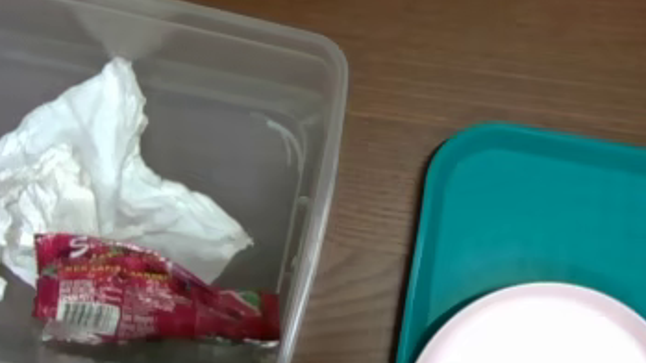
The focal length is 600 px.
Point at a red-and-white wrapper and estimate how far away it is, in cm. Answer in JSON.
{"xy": [115, 295], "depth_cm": 32.7}
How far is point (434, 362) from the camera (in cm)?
36.2
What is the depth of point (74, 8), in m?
0.302
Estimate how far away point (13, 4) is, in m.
0.312
